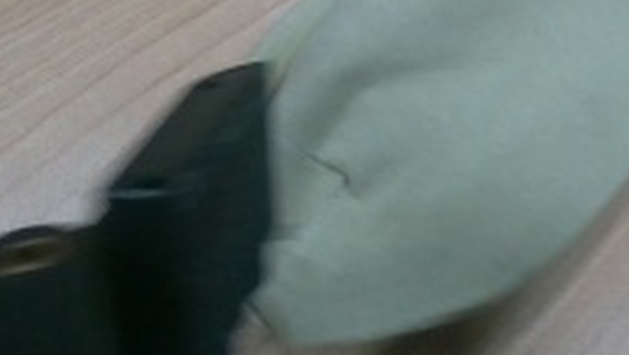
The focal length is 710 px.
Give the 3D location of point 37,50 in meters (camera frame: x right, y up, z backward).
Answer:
(-0.059, 0.028, -0.158)

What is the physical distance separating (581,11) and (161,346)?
116 mm

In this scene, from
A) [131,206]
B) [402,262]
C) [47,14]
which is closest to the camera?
[131,206]

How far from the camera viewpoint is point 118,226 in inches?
2.83

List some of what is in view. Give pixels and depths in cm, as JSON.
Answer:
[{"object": "sock", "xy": [539, 79], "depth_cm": 14.2}]

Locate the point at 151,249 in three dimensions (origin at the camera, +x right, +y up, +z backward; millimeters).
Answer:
(-15, -7, -72)

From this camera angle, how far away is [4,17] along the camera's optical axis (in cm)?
16.1

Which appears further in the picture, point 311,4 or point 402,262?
point 311,4

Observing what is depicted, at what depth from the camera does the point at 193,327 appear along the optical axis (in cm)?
7.4

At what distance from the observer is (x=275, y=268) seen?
119 mm

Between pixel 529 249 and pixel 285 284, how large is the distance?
0.048 m

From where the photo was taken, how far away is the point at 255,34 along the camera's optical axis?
6.19 inches

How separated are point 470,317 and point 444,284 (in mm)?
14

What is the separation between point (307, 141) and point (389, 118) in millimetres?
16

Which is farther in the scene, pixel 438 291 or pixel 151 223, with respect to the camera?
pixel 438 291

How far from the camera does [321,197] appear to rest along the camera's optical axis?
0.412 feet

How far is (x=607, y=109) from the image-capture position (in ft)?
0.463

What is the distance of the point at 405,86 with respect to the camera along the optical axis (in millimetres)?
135
